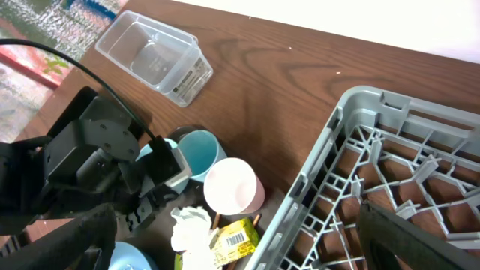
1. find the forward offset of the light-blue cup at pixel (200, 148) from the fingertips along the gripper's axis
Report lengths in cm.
Still 28cm.
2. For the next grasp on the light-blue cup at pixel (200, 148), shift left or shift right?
Left, I think.
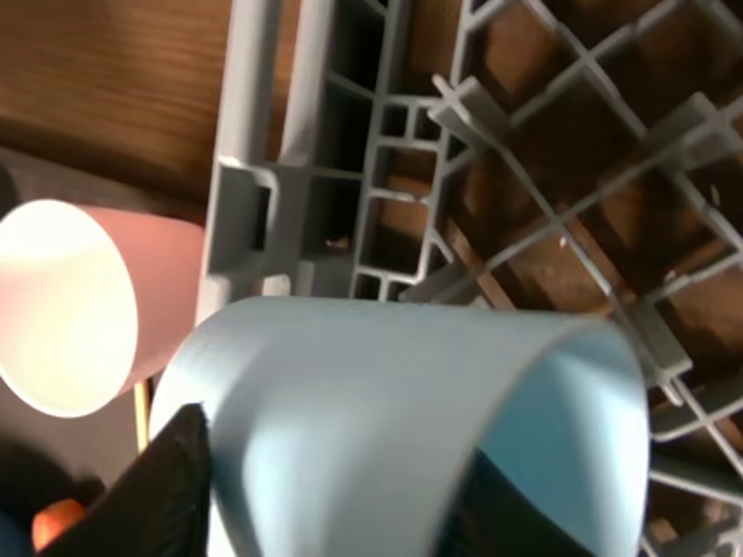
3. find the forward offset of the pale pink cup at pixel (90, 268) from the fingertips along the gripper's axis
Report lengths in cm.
Still 14cm.
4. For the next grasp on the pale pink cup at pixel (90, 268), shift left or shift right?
Left, I think.
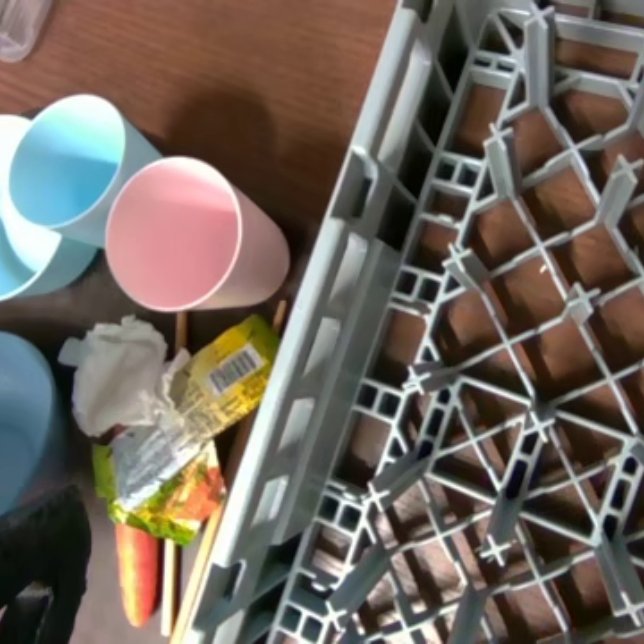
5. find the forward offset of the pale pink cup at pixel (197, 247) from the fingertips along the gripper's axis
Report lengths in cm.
Still 24cm.
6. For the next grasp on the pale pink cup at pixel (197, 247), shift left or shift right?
Left, I think.
